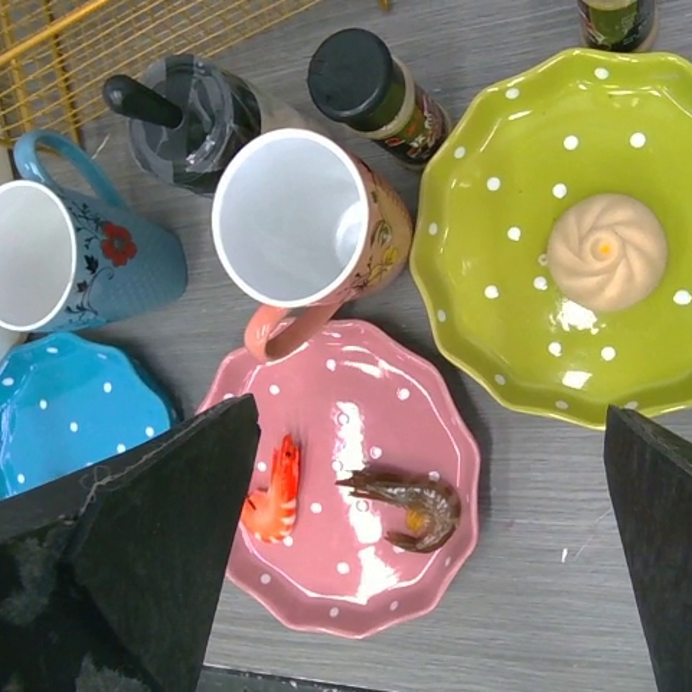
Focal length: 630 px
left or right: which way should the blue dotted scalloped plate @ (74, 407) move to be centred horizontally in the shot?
Right.
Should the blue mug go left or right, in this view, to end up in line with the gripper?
Right.
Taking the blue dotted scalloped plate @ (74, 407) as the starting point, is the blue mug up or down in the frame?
Up.
